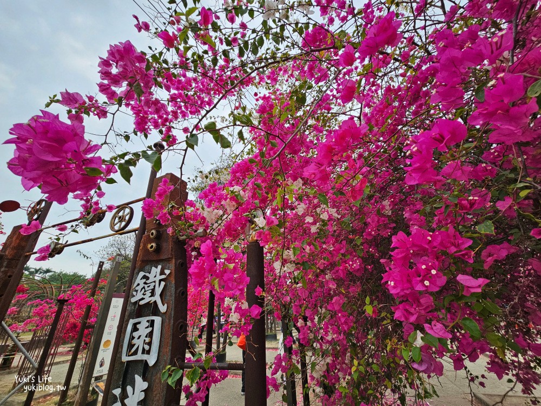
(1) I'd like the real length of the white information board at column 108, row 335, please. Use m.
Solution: 0.90
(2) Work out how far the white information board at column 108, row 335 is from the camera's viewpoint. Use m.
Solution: 2.84
